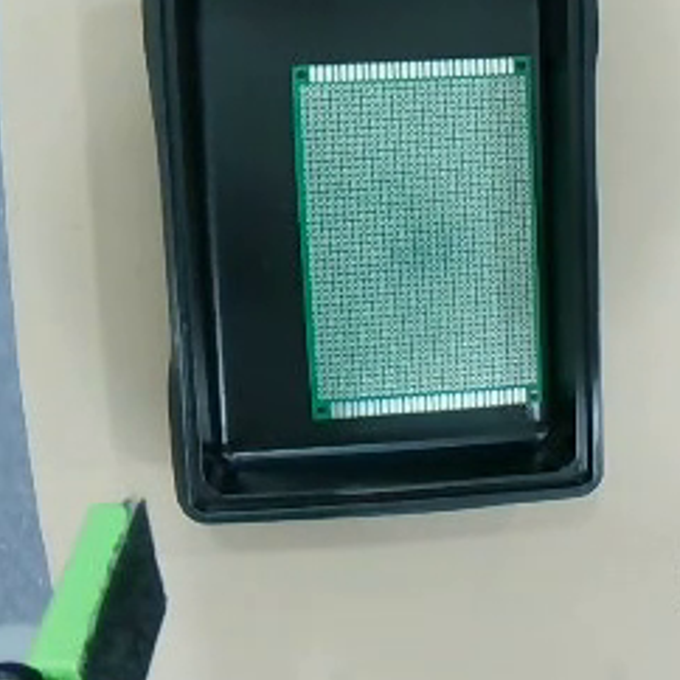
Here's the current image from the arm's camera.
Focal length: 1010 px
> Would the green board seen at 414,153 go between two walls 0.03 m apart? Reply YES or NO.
NO
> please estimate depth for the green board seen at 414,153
~0.335 m
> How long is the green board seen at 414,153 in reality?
~0.118 m
